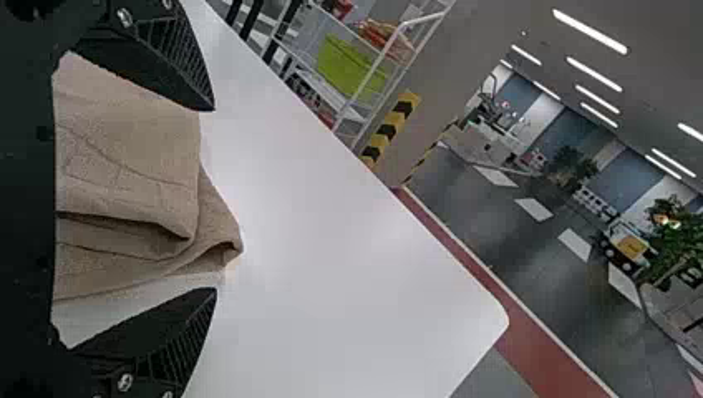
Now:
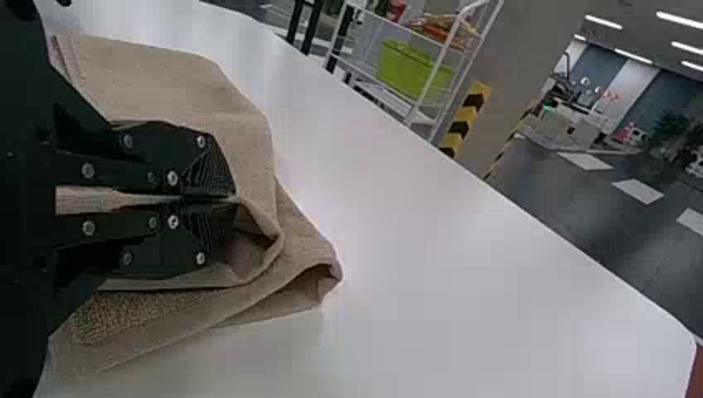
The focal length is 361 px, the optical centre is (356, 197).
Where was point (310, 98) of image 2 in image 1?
[242, 89]
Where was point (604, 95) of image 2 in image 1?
[519, 120]
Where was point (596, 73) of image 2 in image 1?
[515, 100]
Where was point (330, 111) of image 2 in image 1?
[259, 105]
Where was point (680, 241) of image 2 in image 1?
[557, 255]
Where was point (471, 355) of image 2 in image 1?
[336, 316]
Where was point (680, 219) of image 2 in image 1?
[561, 237]
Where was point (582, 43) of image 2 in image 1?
[508, 70]
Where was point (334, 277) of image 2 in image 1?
[236, 250]
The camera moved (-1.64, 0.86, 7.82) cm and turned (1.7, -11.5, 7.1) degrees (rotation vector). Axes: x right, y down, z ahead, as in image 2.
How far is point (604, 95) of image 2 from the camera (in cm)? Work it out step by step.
Same point in image 1: (519, 120)
Lens distortion: small
Without the rotation = (519, 120) rotated by (-1.7, 11.5, -7.1) degrees = (602, 96)
Disparity in x = 602 − 604 = -2 px, too small to triangulate
Depth by eye ≈ 824.2 cm
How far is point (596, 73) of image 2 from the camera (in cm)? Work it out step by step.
Same point in image 1: (515, 100)
Lens distortion: small
Without the rotation = (515, 100) rotated by (-1.7, 11.5, -7.1) degrees = (594, 75)
Disparity in x = 594 − 596 = -2 px, too small to triangulate
Depth by eye ≈ 819.4 cm
